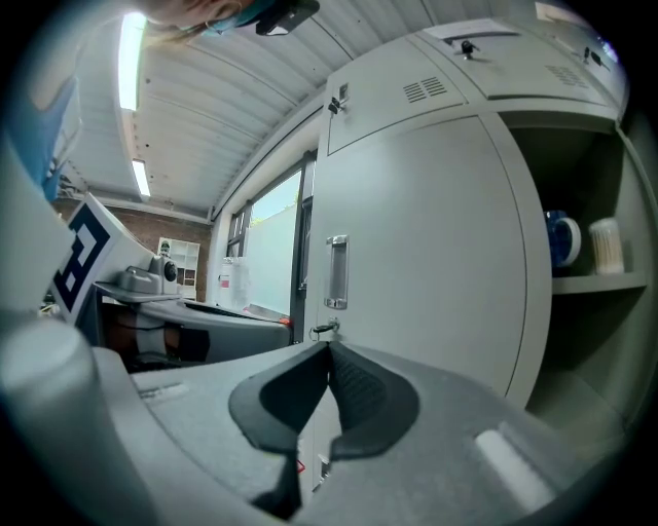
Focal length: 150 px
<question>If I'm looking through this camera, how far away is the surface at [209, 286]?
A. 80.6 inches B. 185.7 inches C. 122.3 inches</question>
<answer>C</answer>
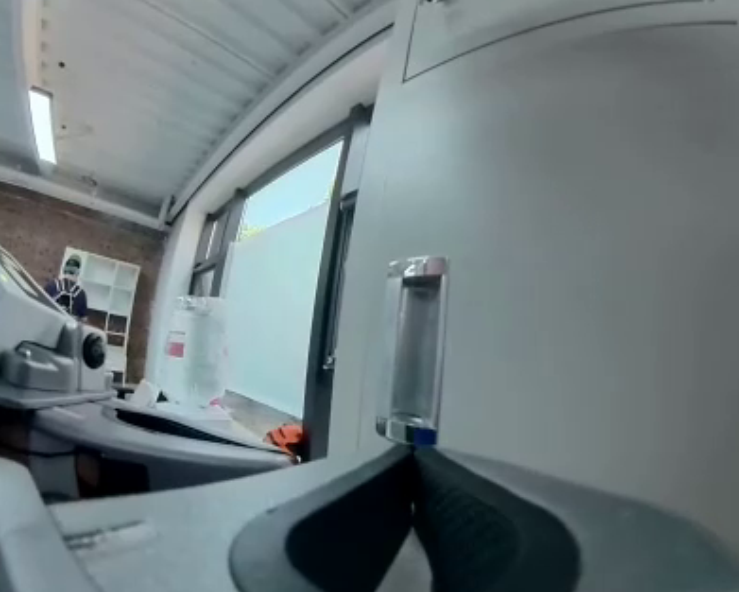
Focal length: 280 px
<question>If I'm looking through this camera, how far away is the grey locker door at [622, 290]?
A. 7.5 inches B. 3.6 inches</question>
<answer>B</answer>
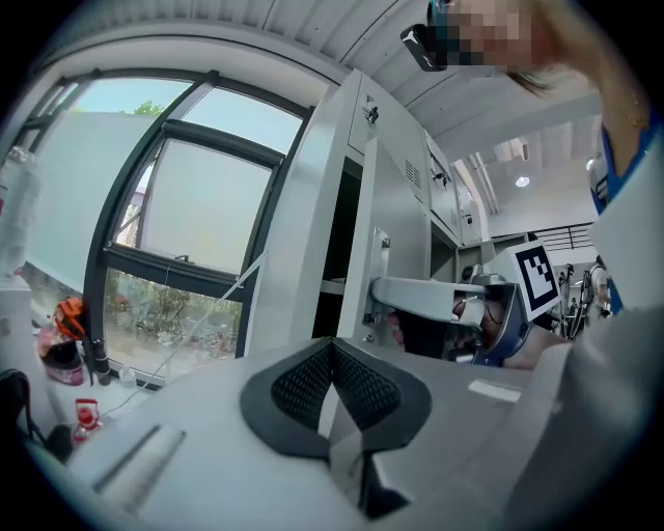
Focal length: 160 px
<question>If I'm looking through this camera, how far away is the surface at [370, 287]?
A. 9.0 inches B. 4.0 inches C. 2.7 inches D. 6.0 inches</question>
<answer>D</answer>
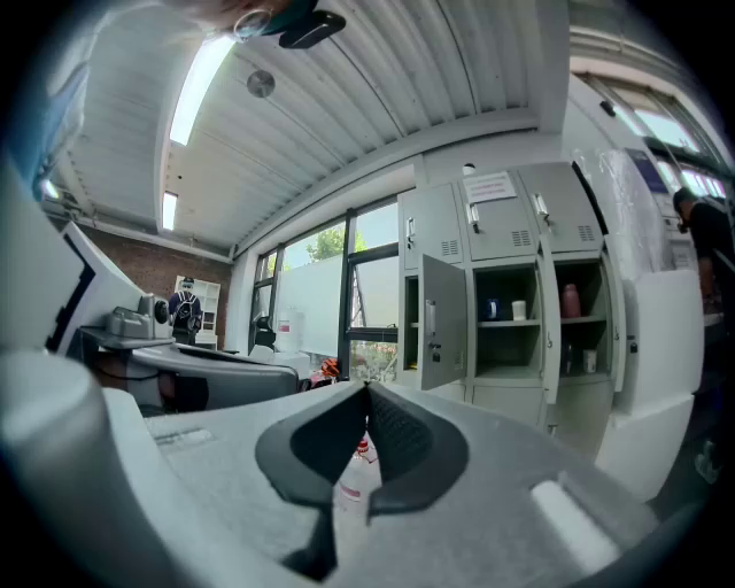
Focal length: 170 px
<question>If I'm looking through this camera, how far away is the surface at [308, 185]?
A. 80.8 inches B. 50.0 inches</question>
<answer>A</answer>
